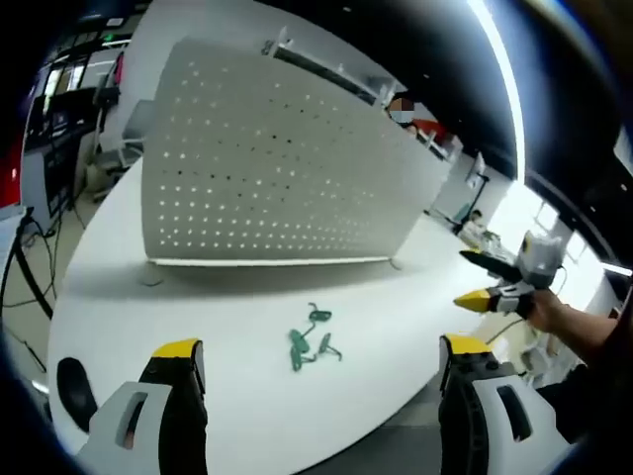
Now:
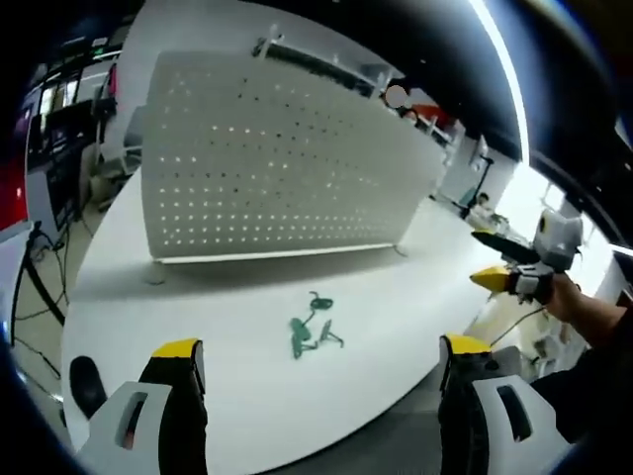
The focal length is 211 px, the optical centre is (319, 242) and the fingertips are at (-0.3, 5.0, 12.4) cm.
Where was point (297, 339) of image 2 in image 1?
[296, 352]
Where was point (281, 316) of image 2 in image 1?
[280, 326]
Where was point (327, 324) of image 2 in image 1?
[326, 337]
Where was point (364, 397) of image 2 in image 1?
[362, 410]
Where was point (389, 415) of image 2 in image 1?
[384, 428]
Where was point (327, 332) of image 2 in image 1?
[326, 345]
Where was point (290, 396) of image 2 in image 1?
[289, 409]
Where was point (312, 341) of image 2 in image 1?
[310, 354]
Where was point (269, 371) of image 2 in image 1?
[268, 383]
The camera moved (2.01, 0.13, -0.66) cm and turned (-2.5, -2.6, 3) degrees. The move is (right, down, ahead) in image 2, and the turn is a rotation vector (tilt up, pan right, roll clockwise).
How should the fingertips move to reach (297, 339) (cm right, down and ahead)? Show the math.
In image 1: (296, 352)
Lens distortion: small
Corrected for the turn = (296, 352) rotated by (2.5, 2.6, -3) degrees = (311, 341)
Parallax in x = 311 - 297 = 14 px
Pixels from centre = 311 - 319 = -8 px
Depth = (focal length * move right - pixels from centre * move ahead) / parallax = (211 * 2.01 - (-8) * (-0.66)) / 14 = (424.11 - 5.28) / 14 = 418.83 / 14 = 29.9 cm
Right of the camera: about -3.4 cm
Down from the camera: about 15.0 cm
Offset = (right, down, depth) - fingertips = (-3.4, 15.0, 29.9) - (-0.3, 5.0, 12.4) = (-3.1, 10.0, 17.5) cm
Between the fingers? no
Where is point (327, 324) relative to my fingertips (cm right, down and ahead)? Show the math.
In image 1: (326, 337)
Lens distortion: small
Corrected for the turn = (326, 337) rotated by (2.5, 2.6, -3) degrees = (340, 326)
Parallax in x = 340 - 327 = 13 px
Pixels from centre = 340 - 319 = 21 px
Depth = (focal length * move right - pixels from centre * move ahead) / parallax = (211 * 2.01 - 21 * (-0.66)) / 13 = (424.11 - (-13.86)) / 13 = 437.97 / 13 = 33.7 cm
Right of the camera: about 1.4 cm
Down from the camera: about 13.8 cm
Offset = (right, down, depth) - fingertips = (1.4, 13.8, 33.7) - (-0.3, 5.0, 12.4) = (1.7, 8.8, 21.3) cm
Between the fingers? no
